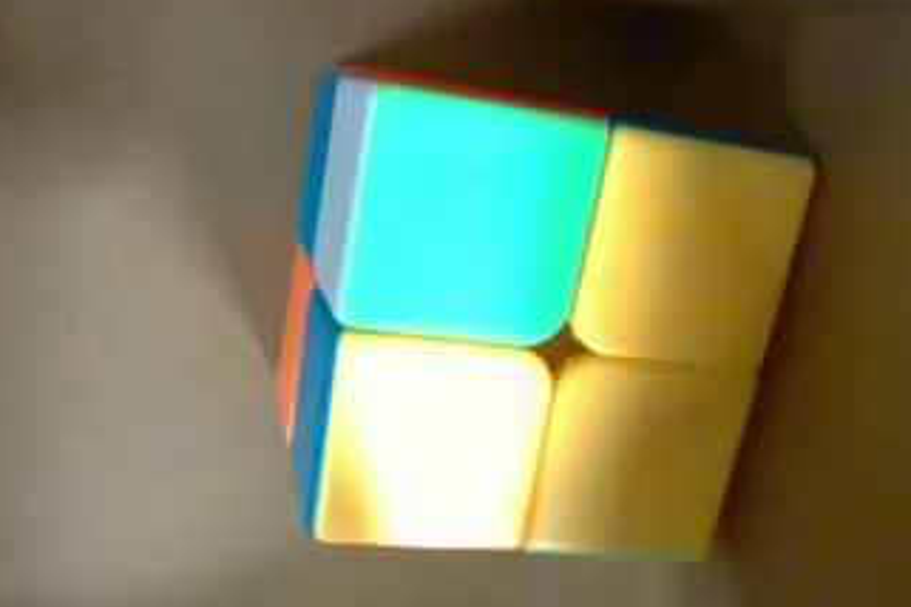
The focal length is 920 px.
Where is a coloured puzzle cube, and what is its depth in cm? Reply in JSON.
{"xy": [546, 245], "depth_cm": 9.9}
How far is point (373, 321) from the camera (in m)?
0.099
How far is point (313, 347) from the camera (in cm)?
11.5
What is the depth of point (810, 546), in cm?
10.6
